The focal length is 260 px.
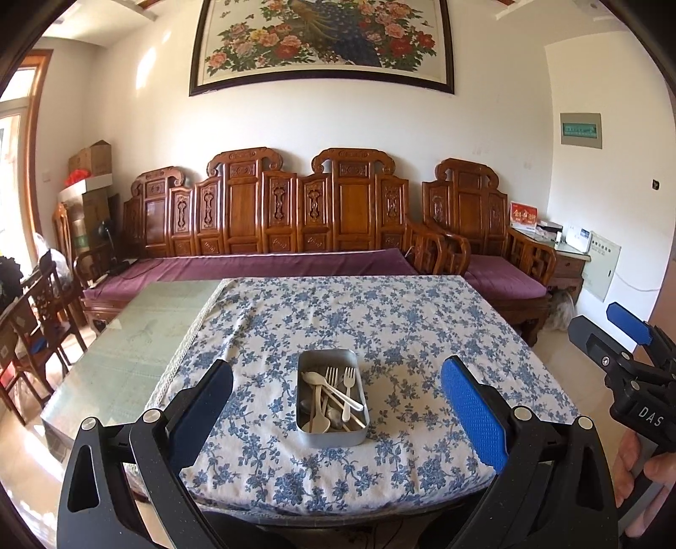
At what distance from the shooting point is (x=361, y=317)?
76.2cm

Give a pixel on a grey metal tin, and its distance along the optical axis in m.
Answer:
(332, 434), 0.366 m

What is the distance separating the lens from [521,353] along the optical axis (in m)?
0.585

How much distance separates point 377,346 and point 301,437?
1.076 feet

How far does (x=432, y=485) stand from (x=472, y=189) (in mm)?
1778

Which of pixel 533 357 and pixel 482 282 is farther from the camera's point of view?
pixel 482 282

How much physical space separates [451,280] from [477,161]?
1.139 m

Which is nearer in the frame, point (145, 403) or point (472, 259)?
point (145, 403)

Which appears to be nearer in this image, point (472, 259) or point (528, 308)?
point (528, 308)

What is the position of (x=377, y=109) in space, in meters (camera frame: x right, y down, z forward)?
(0.254, -1.147, 1.373)

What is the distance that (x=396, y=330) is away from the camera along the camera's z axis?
708 millimetres

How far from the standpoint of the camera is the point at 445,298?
87.0 cm

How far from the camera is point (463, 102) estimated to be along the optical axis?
1324 millimetres

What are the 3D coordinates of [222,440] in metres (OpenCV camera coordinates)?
(-0.211, 0.281, 0.384)

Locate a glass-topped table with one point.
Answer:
(140,334)

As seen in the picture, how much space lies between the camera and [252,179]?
4.898ft

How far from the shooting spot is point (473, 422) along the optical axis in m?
0.080

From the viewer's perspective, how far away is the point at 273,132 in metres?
1.417

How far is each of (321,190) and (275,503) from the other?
1.560m

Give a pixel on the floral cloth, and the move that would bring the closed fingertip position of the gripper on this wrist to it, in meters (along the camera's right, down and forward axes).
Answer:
[380, 321], offset (0.126, 0.064, 0.613)
